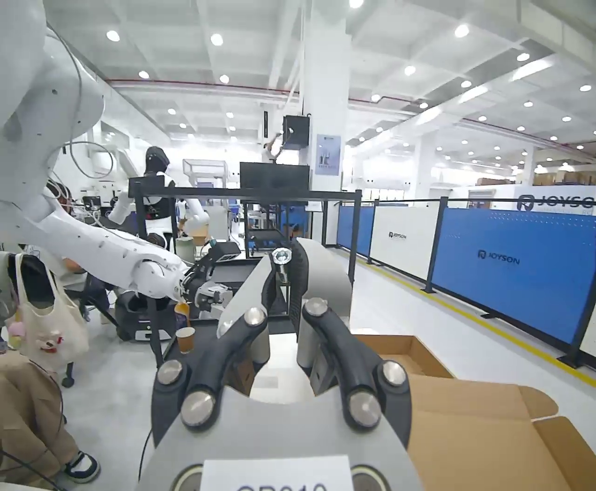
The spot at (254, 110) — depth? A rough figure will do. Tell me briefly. The camera sees the spot at (254, 110) at a depth of 481 centimetres.
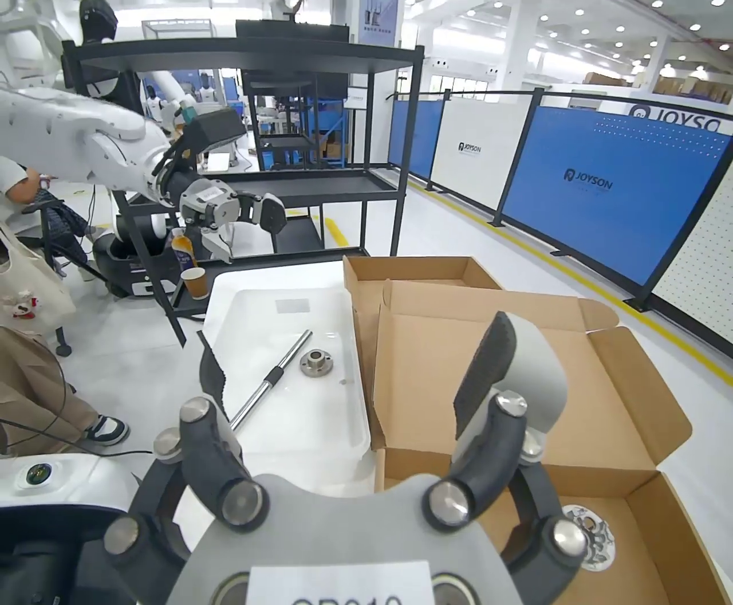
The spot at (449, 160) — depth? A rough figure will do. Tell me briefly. The camera sees the spot at (449, 160) at a depth of 264 centimetres.
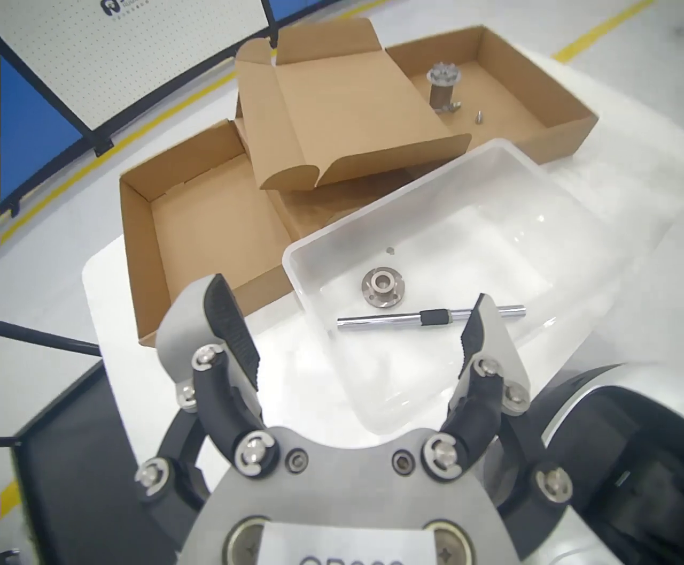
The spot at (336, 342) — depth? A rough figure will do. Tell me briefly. The camera sees the spot at (336, 342) at a depth of 33 centimetres.
